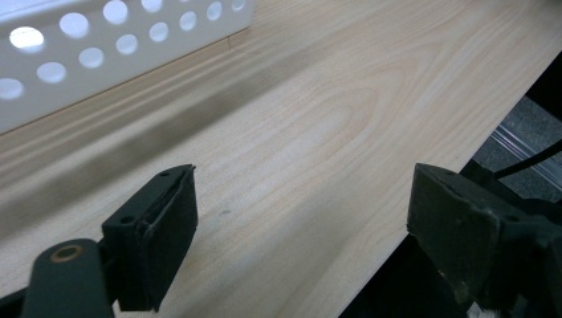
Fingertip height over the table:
0.7 inches
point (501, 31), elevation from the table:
0.0 inches
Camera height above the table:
4.6 inches
